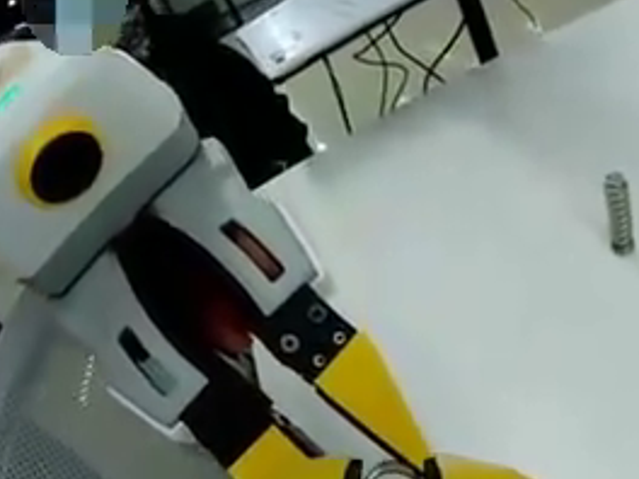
how far away is pixel x=637, y=32 from the camera in this shot
In millimeters, please. Answer in JSON.
=> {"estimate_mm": 506}
What distance separates pixel x=584, y=165 from the camera in millimeters? Answer in JSON.
=> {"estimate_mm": 374}
Which has the lower depth value, pixel x=400, y=214 or pixel x=279, y=424? Answer in JSON.
=> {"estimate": "pixel x=279, y=424"}
If I'm looking through this camera, how far away is pixel x=635, y=148 in millimeters? Answer in JSON.
=> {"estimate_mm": 358}
depth from camera for pixel x=330, y=332
In millimeters, please. Answer in JSON.
=> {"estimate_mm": 146}
Give the depth of pixel x=344, y=8 relative to the camera. In millimeters, please. Answer in JSON.
=> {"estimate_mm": 546}
